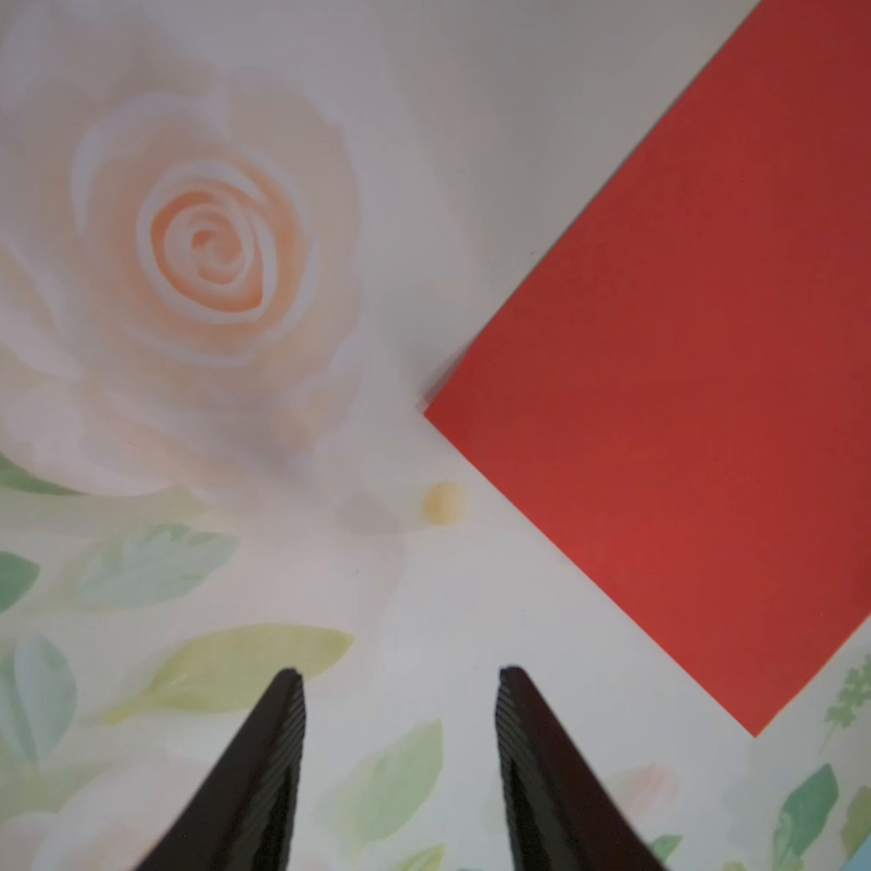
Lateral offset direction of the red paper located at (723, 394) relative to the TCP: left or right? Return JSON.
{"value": "right"}
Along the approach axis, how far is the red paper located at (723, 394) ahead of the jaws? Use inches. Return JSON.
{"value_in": 2.8}
